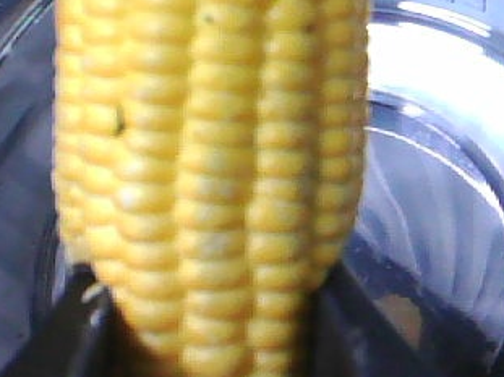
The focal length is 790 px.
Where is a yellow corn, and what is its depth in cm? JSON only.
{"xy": [213, 50], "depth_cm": 9.0}
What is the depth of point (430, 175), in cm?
27.9
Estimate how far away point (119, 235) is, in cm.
9.4
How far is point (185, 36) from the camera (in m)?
0.09
